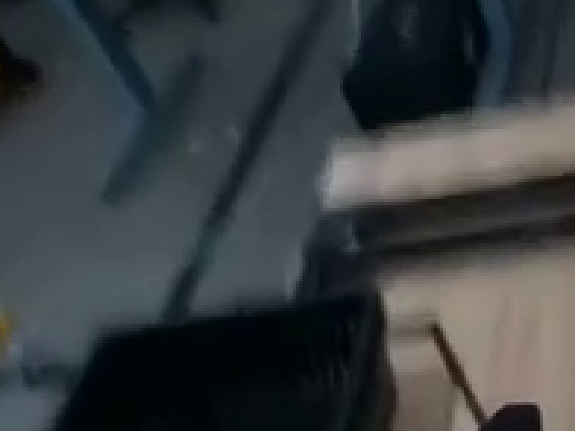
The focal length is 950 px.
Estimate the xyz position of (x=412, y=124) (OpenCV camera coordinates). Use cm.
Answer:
(32.7, -23.6, 248.6)

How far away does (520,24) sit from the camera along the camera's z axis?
2.78 metres

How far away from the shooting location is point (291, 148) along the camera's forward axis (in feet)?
9.27

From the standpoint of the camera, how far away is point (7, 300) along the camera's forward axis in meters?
2.83

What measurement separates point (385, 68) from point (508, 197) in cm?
170.0

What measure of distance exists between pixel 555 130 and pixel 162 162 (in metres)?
2.33

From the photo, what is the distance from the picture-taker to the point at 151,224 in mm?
2829

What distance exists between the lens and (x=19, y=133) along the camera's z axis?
11.994 feet

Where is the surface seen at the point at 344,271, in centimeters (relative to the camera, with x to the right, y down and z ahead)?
(5.0, 4.7, 81.5)

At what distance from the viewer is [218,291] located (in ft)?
8.01

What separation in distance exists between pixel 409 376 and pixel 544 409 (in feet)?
0.57

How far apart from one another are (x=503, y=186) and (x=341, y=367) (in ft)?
1.23

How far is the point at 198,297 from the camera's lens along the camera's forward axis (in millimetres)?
2465

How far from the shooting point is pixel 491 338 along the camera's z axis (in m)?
0.68

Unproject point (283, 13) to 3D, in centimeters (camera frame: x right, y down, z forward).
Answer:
(0.4, -72.2, 357.3)

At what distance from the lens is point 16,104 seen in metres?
3.87

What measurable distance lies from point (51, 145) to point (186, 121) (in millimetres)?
520
